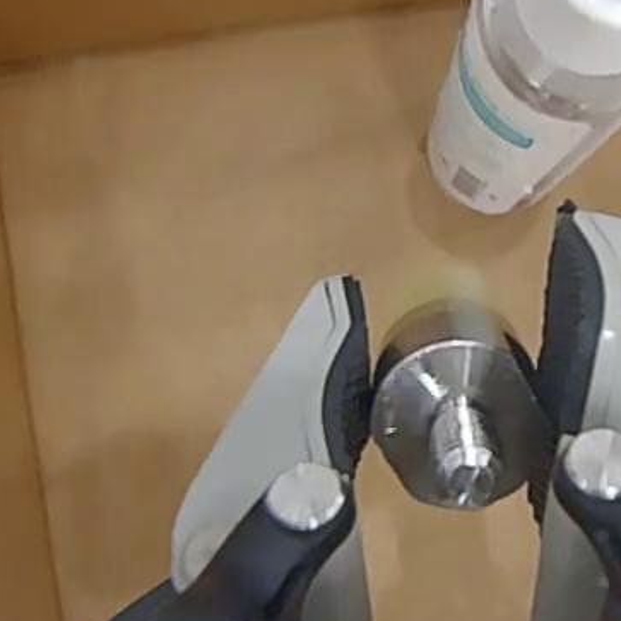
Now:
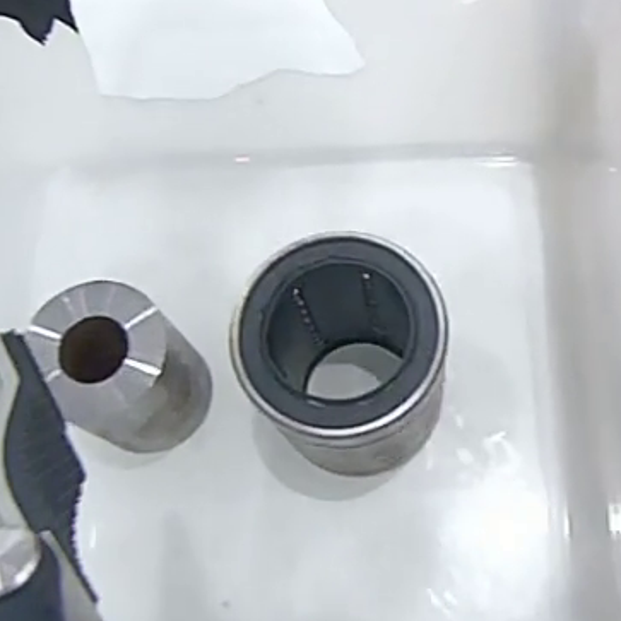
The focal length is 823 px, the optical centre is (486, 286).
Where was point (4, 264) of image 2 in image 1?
out of view
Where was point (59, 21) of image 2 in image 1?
out of view
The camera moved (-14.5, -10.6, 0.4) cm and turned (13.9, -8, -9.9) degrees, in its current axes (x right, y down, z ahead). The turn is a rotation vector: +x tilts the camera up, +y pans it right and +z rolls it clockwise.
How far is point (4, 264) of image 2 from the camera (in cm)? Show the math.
Match in image 1: out of view, so can't triangulate
Estimated depth ~ 26.6 cm
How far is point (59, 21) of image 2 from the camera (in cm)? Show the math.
Match in image 1: out of view, so can't triangulate
Estimated depth ~ 21.9 cm
